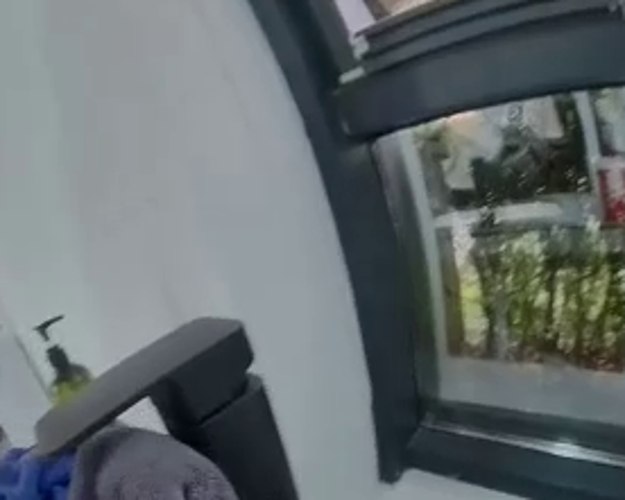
Can you tell how far point (x=127, y=139) is from the camera, in centimeters? Leave out the unit. 35.3
Please tell me the depth of point (x=331, y=410) as seen from the camera. Measure in centimeters. Leave out the unit. 48.2
between point (x=295, y=329) and point (x=241, y=338) which is further from camera point (x=295, y=329)
Point (x=297, y=358): how much farther than point (x=177, y=462), in centimeters? Leave out the unit. 34.5
Point (x=216, y=102) — depth, in centimeters? Leave out the unit. 37.3
If I drew a straight line from point (x=295, y=329) to point (x=216, y=102), how long would it be, in centimeters? Leave out the unit. 27.7
